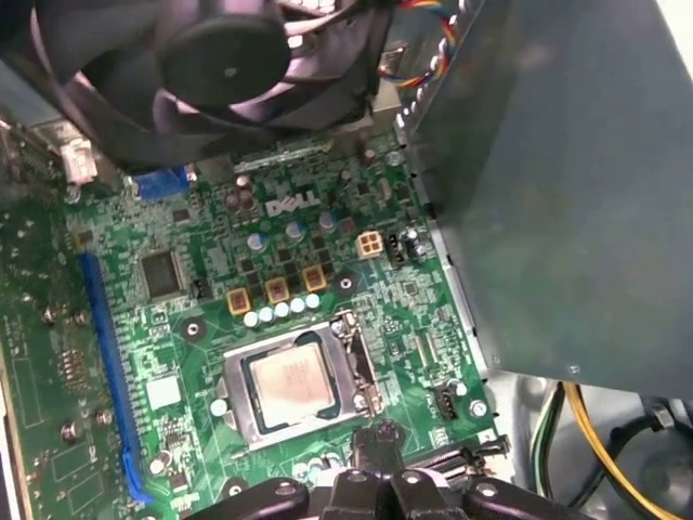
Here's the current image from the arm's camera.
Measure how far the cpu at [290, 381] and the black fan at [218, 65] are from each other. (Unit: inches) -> 5.2 inches.
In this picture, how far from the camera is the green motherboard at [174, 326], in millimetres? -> 199 millimetres.
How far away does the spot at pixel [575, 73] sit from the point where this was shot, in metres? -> 0.110 metres.
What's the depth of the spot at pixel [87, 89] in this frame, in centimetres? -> 12.1 centimetres.
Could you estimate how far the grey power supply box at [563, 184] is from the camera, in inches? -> 5.0 inches.
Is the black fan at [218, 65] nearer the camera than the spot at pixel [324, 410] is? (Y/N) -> Y.
